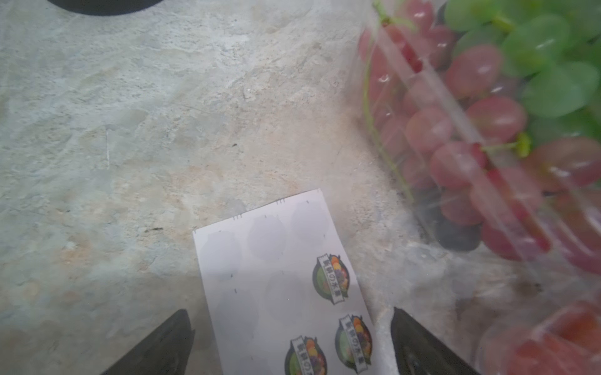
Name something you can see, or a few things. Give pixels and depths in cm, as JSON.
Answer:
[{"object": "white sticker sheet", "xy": [283, 282], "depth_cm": 10.5}]

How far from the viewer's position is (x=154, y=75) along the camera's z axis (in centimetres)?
13.1

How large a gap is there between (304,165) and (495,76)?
3.47 inches

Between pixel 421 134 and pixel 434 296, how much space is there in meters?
0.078

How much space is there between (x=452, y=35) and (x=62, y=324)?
0.214m

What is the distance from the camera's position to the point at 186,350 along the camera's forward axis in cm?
8.7

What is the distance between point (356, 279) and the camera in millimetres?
108

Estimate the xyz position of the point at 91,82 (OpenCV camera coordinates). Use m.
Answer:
(-0.121, -0.065, 0.127)

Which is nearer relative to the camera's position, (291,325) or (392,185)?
(291,325)

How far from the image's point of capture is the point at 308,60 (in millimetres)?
143

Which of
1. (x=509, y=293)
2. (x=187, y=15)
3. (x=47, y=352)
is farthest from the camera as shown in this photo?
(x=187, y=15)

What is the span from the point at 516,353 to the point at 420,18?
13.4 centimetres

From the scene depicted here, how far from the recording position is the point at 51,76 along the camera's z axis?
0.413 feet

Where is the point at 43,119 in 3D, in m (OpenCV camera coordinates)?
(-0.141, -0.042, 0.119)

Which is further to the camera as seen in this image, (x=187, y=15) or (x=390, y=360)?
(x=187, y=15)

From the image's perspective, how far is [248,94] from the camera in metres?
0.133

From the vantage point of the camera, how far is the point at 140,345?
0.073 metres

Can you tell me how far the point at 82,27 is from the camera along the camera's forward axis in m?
0.137
